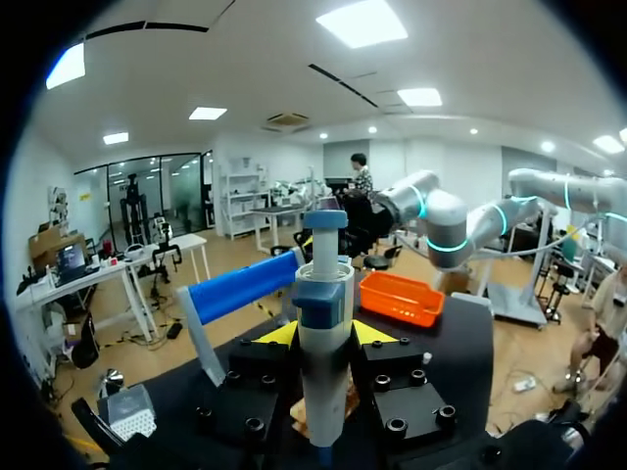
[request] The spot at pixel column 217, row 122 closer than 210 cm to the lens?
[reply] no
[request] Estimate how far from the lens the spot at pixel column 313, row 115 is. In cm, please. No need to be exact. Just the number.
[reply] 355
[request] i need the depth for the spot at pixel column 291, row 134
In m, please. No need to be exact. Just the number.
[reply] 4.61
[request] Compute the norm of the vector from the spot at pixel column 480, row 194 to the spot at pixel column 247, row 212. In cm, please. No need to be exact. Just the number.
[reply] 556
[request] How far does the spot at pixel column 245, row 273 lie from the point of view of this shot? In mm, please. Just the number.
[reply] 381
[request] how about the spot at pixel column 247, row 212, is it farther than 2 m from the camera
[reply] yes
